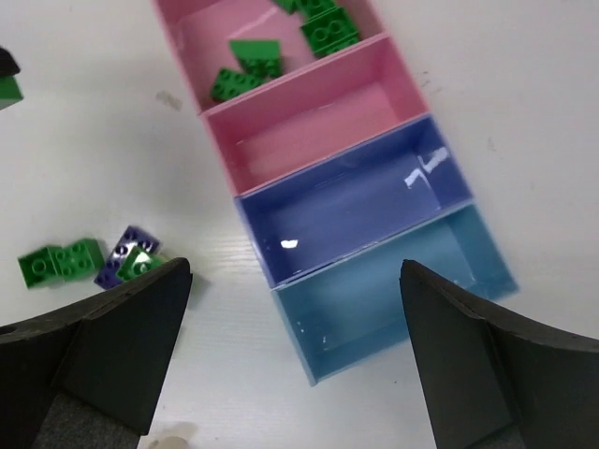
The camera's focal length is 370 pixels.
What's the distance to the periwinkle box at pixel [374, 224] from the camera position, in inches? Depth: 13.5 inches.
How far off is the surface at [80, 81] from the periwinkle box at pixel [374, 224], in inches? It comes to 13.3 inches.
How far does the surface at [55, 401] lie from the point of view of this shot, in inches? Roughly 2.8 inches from the viewpoint.
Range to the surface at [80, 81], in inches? Maybe 15.0 inches.
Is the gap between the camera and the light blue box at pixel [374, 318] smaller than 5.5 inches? no
